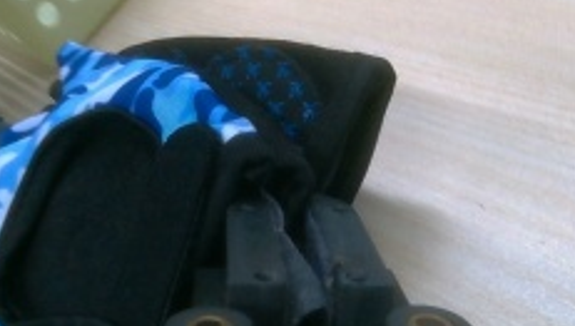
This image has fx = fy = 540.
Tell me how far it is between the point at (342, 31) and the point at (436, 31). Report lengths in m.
0.030 m.
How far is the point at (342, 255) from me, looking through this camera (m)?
0.079 m.
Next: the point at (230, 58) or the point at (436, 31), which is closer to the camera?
The point at (230, 58).
